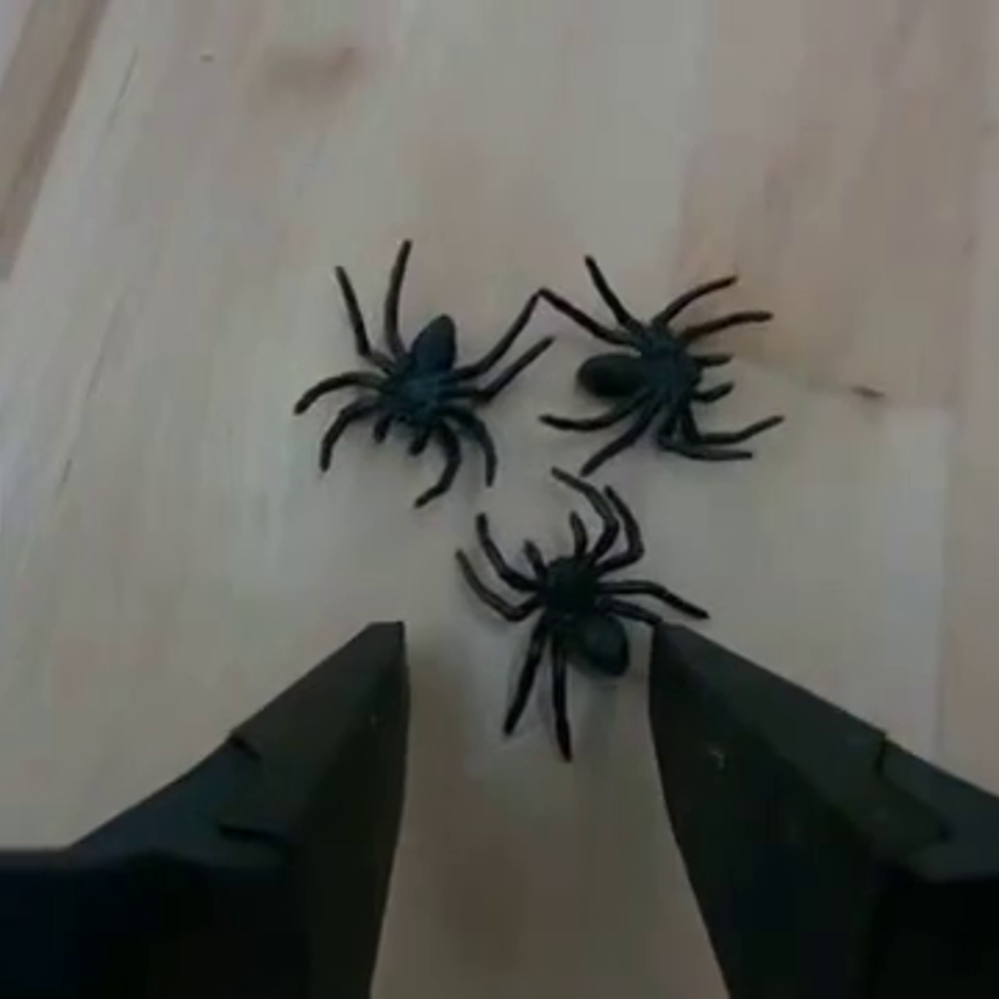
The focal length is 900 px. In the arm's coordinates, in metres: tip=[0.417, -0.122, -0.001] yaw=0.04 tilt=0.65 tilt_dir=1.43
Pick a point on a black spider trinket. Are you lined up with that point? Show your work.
Black spider trinket: pixel (647, 376)
Spot straight below the gripper: (526, 667)
Error right in the image ≈ 0.018 m
Error up in the image ≈ 0.039 m
Image right, in the arm's axes = (cos(yaw), sin(yaw)) = (cos(0.04), sin(0.04)) = (0.999, 0.040)
Image up, in the arm's axes = (-sin(yaw), cos(yaw)) = (-0.040, 0.999)
Move = error right * image right + error up * image up = 0.018 * (0.999, 0.040) + 0.039 * (-0.040, 0.999) = (0.016, 0.040) m
New position = tip + move = (0.417, -0.122) + (0.016, 0.040) = (0.433, -0.082) m
Length of the move = sqrt(0.016^2 + 0.040^2) = 0.043 m
Lined up (within 0.02 m)? 0.043 >= 0.02, so no
